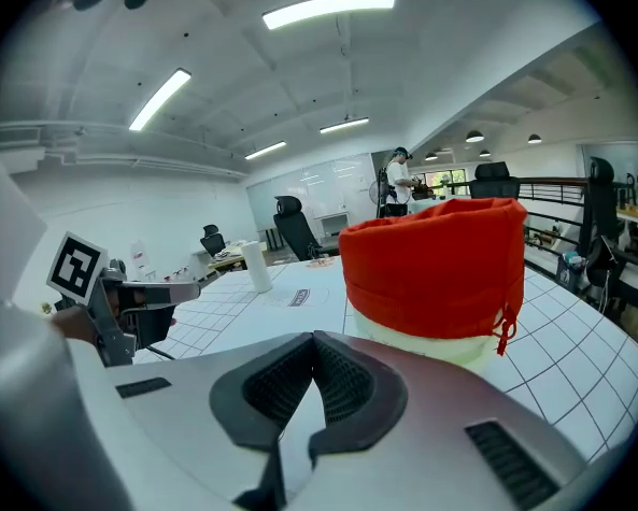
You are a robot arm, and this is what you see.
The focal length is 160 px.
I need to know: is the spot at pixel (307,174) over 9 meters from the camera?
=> no
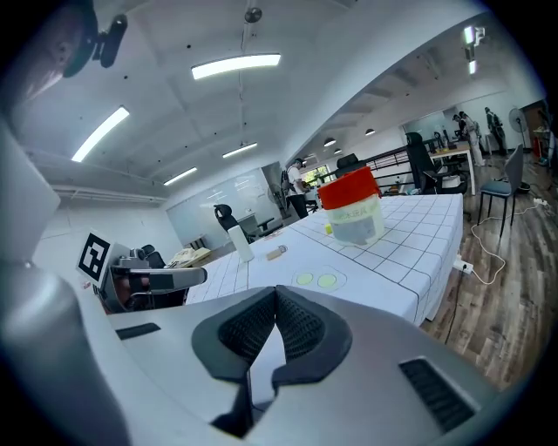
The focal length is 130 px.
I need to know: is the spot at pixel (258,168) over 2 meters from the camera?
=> yes
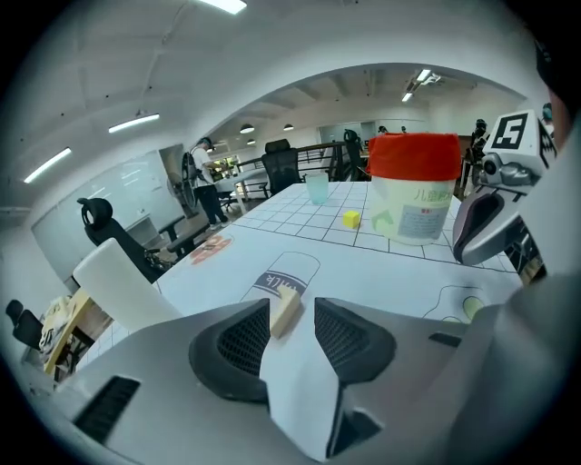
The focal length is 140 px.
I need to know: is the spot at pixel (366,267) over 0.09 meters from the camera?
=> yes
